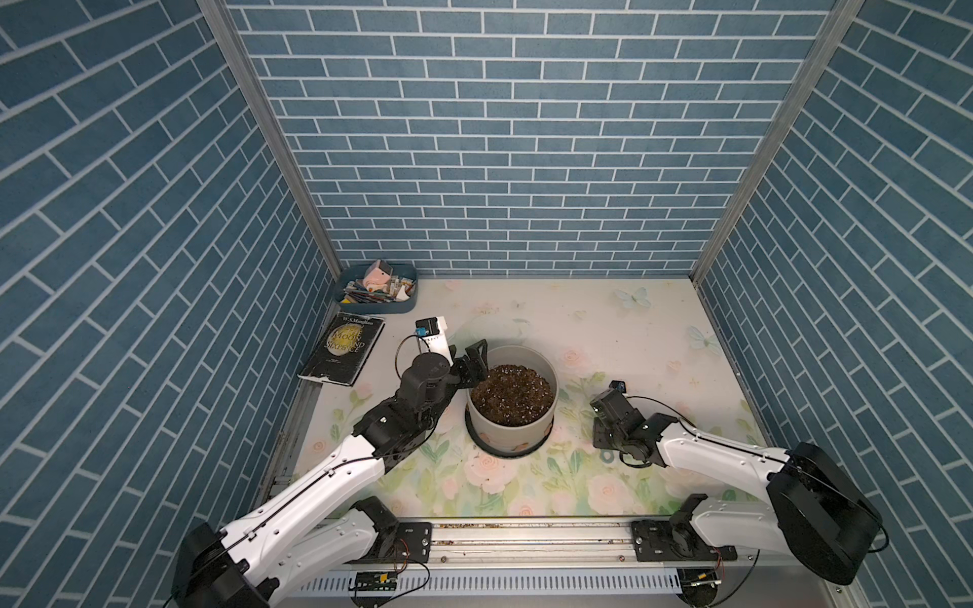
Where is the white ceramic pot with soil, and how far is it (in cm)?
(515, 410), 82.7 cm
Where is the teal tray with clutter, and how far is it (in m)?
(378, 286), 1.130 m
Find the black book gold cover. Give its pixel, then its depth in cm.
(343, 347), 103.5 cm
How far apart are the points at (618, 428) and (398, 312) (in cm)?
72.2
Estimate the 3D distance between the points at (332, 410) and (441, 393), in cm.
51.9
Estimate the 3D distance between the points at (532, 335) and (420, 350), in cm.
52.6
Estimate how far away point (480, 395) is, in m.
0.855
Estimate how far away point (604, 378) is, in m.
1.008
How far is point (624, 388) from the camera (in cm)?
81.8
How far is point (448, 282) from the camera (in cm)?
122.3
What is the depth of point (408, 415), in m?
0.565
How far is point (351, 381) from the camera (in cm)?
97.5
